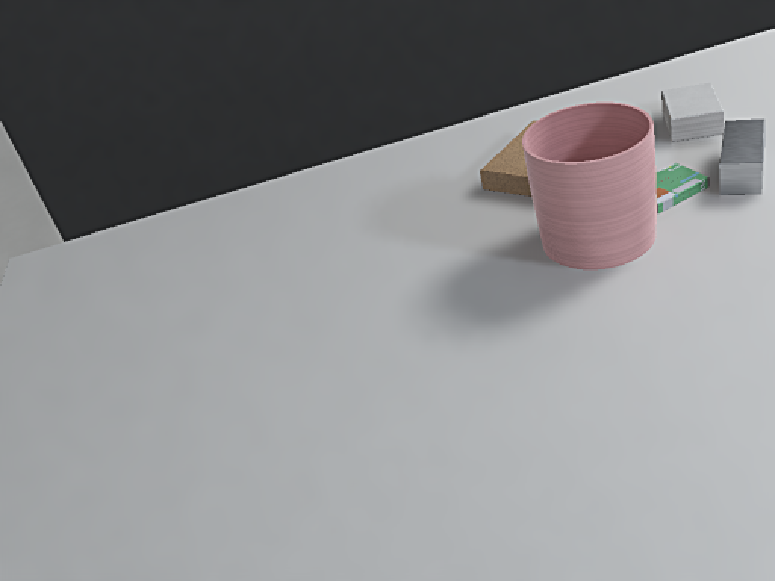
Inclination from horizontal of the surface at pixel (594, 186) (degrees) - 89°
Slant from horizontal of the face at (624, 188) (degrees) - 89°
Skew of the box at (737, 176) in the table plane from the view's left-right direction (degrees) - 70°
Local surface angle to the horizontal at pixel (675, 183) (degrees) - 1°
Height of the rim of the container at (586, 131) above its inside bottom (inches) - 4 inches
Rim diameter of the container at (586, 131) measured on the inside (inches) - 4 inches
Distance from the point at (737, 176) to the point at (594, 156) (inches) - 5 inches
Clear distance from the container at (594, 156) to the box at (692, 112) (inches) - 5 inches
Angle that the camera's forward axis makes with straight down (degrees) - 56°
